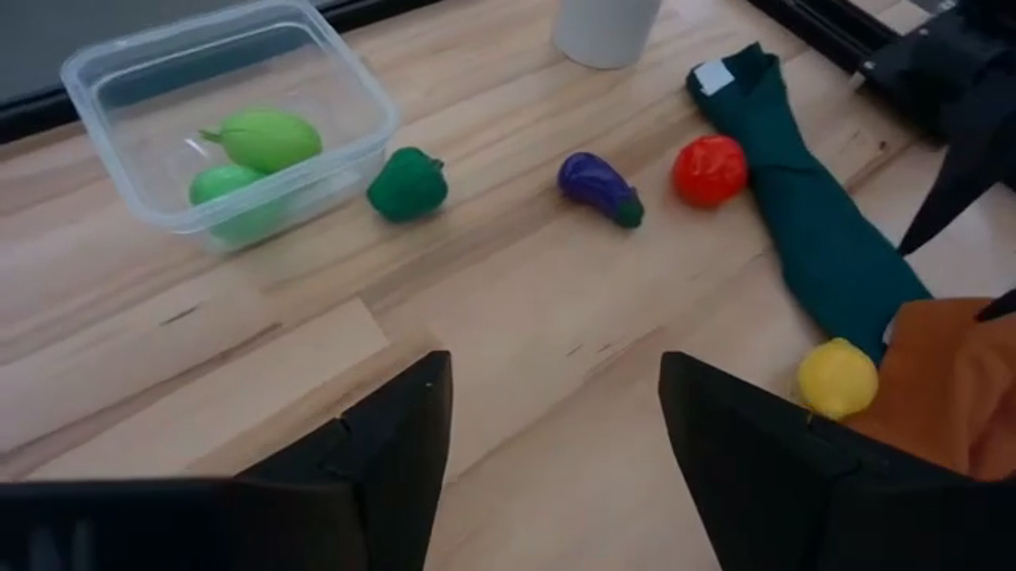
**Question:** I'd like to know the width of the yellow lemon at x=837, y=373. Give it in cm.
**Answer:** approx. 4.7 cm

